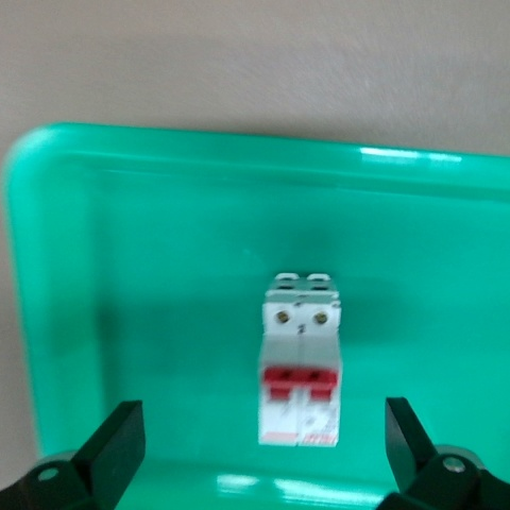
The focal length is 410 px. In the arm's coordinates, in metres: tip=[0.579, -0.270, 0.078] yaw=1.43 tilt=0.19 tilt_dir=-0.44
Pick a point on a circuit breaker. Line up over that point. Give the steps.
Circuit breaker: at (300, 362)
Spot straight below the gripper: (267, 387)
Offset right in the picture ≈ 0.014 m
Offset up in the picture ≈ 0.010 m
Picture right, in the arm's axes = (cos(yaw), sin(yaw)) = (cos(1.43), sin(1.43)) = (0.140, 0.990)
Picture up, in the arm's axes = (-sin(yaw), cos(yaw)) = (-0.990, 0.140)
Move = offset right × picture right + offset up × picture up = 0.014 × (0.140, 0.990) + 0.010 × (-0.990, 0.140) = (-0.008, 0.015) m
Goal = tip + move = (0.579, -0.270) + (-0.008, 0.015) = (0.571, -0.255) m
Distance to move = √((-0.008)² + 0.015²) = 0.017 m
Lined up to begin with (within 0.02 m)? 0.017 < 0.02, so yes
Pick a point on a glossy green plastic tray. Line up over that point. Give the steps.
Glossy green plastic tray: at (78, 267)
Spot straight below the gripper: (267, 387)
Offset right in the picture ≈ -0.113 m
Offset up in the picture ≈ 0.033 m
Picture right, in the arm's axes = (cos(yaw), sin(yaw)) = (cos(1.43), sin(1.43)) = (0.140, 0.990)
Picture up, in the arm's axes = (-sin(yaw), cos(yaw)) = (-0.990, 0.140)
Move = offset right × picture right + offset up × picture up = -0.113 × (0.140, 0.990) + 0.033 × (-0.990, 0.140) = (-0.048, -0.107) m
Goal = tip + move = (0.579, -0.270) + (-0.048, -0.107) = (0.531, -0.377) m
Distance to move = √((-0.048)² + (-0.107)²) = 0.117 m
Lined up to begin with (within 0.02 m)? 0.117 ≥ 0.02, so no
